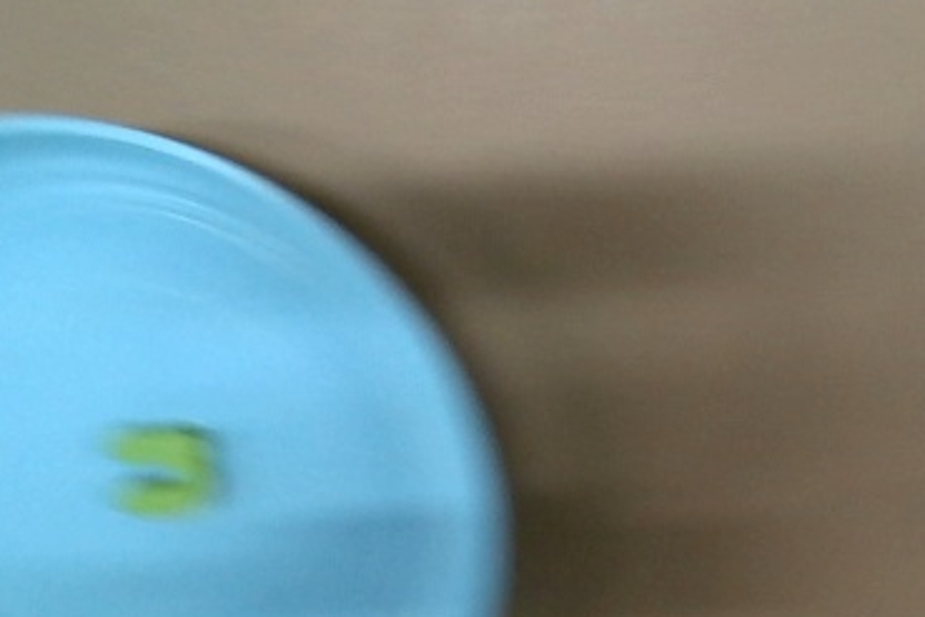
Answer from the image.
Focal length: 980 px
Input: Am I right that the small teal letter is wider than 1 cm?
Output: I can't see the small teal letter here.
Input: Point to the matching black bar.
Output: No matching black bar in view, so I can't say.
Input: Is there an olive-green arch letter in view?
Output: Yes.
